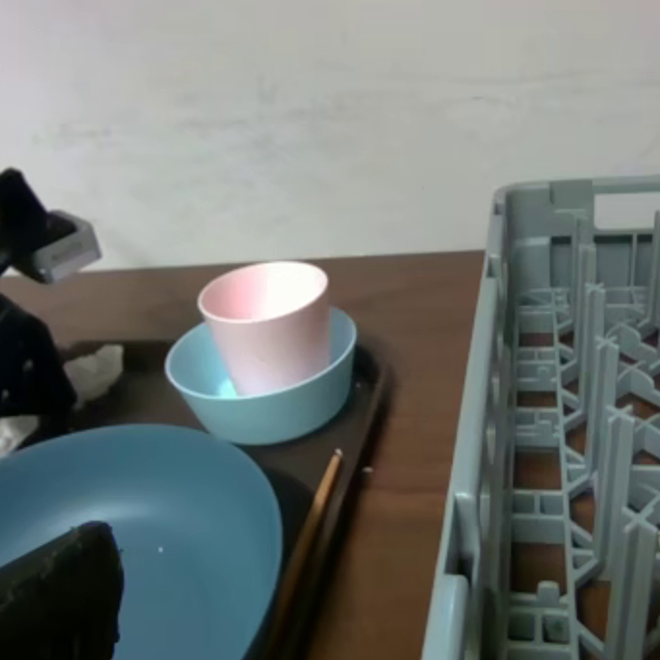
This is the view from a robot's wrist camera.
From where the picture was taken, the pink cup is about 343 mm away.
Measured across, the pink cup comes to 67 mm.
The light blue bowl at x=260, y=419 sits 360 mm from the camera.
